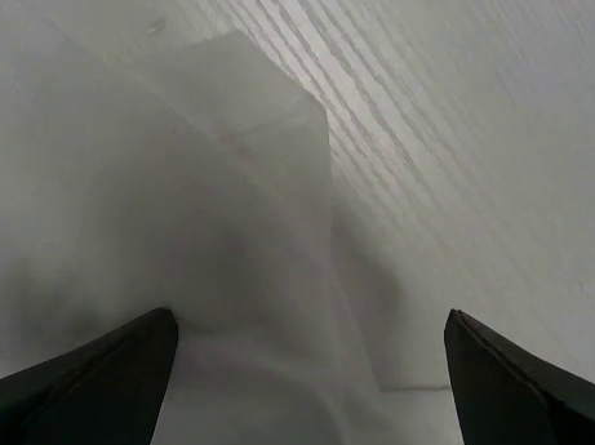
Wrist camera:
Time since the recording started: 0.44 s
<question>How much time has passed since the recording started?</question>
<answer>0.44 s</answer>
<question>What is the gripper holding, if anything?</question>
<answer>The gripper doesn't appear to be holding anything, as its two dark fingers are apart with nothing clearly gripped between them.</answer>
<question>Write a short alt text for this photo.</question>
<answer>A dim view of pale, thin, fabric-like material lying on a light surface with wood-like grain, with two dark fingertips at the bottom.</answer>
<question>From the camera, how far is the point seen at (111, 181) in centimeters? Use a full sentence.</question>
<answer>The camera's distance to the point seen at (111, 181) comes out to 15.1 cm.</answer>
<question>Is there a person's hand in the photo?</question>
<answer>No, there isn't.</answer>
